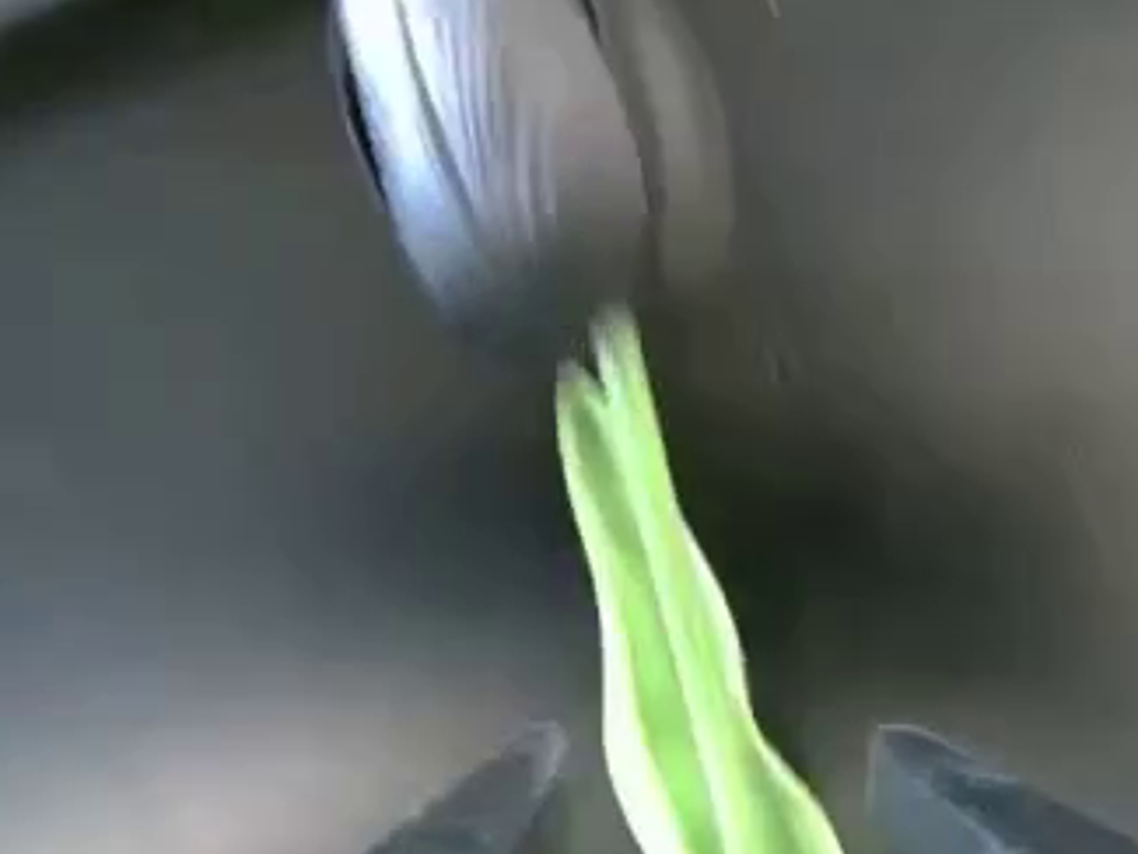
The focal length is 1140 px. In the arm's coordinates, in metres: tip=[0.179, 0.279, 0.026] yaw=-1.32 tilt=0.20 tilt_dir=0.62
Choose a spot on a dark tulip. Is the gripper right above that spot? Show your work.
Dark tulip: pixel (491, 110)
Going straight down, the gripper lands at: (727, 742)
Error right in the image ≈ -0.021 m
Error up in the image ≈ 0.060 m
Image right, in the arm's axes = (cos(yaw), sin(yaw)) = (cos(-1.32), sin(-1.32)) = (0.248, -0.969)
Image up, in the arm's axes = (-sin(yaw), cos(yaw)) = (0.969, 0.248)
Move = error right × image right + error up × image up = -0.021 × (0.248, -0.969) + 0.060 × (0.969, 0.248) = (0.053, 0.035) m
Goal = tip + move = (0.179, 0.279) + (0.053, 0.035) = (0.232, 0.314) m
Length of the move = √(0.053² + 0.035²) = 0.064 m
Lined up (within 0.02 m)? 0.064 ≥ 0.02, so no
